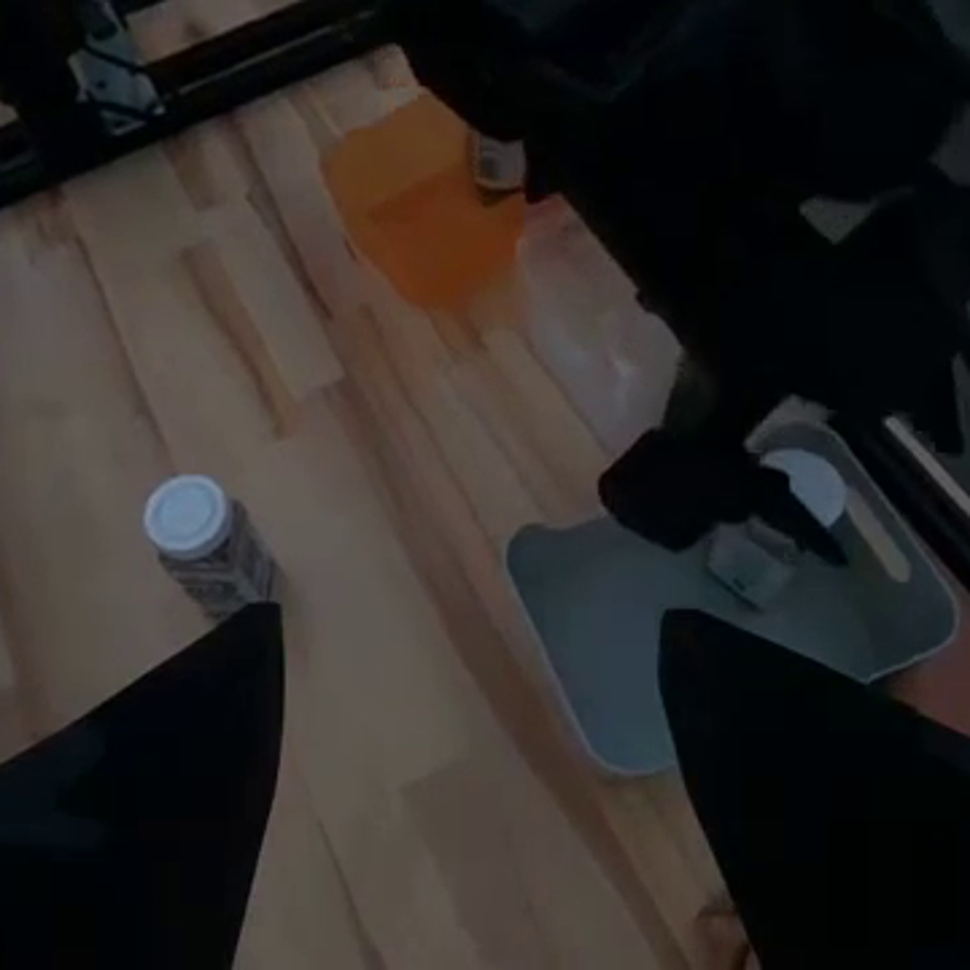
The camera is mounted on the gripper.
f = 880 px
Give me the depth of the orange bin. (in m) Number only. 0.663
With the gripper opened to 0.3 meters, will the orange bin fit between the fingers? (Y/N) Y
